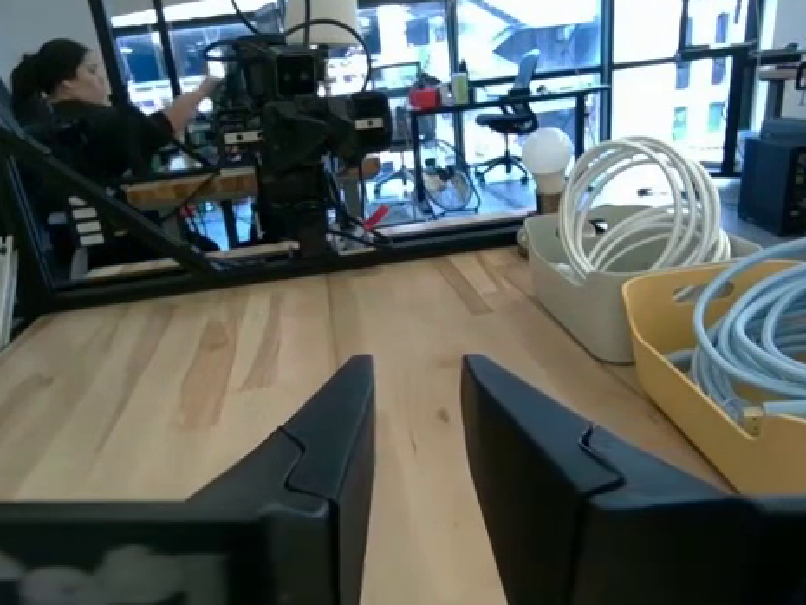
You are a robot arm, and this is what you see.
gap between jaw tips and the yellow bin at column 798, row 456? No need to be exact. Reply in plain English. The distance separating the yellow bin at column 798, row 456 from the fingertips is 9 inches.
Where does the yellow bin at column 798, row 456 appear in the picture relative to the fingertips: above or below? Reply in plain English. In the picture, the yellow bin at column 798, row 456 is below the fingertips.
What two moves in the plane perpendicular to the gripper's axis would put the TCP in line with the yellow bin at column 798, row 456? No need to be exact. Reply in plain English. In the tool frame, pointing the fingers straight at the yellow bin at column 798, row 456 calls for a shift of 7 inches to the right and 4 inches down.
